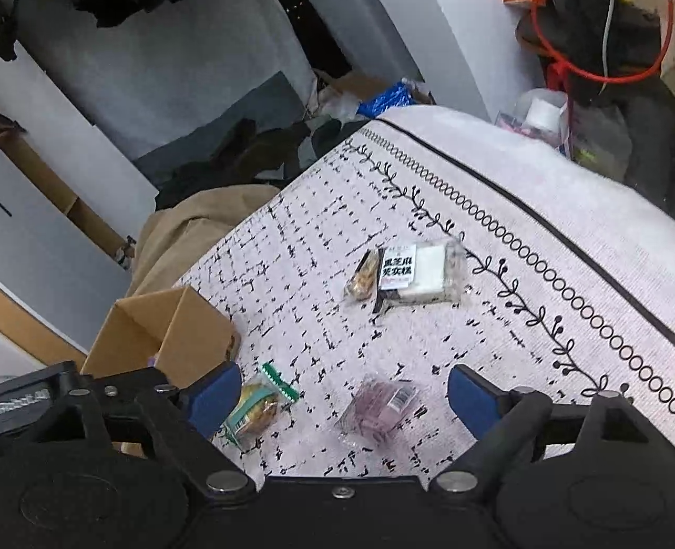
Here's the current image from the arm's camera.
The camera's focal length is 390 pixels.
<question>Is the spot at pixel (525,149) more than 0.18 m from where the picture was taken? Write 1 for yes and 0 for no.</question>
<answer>1</answer>
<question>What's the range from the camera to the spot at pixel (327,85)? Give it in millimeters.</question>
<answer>1911</answer>
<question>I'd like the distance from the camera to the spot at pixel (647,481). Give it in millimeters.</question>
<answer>43</answer>
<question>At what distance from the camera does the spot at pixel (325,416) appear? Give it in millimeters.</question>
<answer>308</answer>
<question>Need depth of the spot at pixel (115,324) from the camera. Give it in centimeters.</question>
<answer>43.7</answer>
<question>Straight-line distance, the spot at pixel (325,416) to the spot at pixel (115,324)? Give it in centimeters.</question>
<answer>30.4</answer>
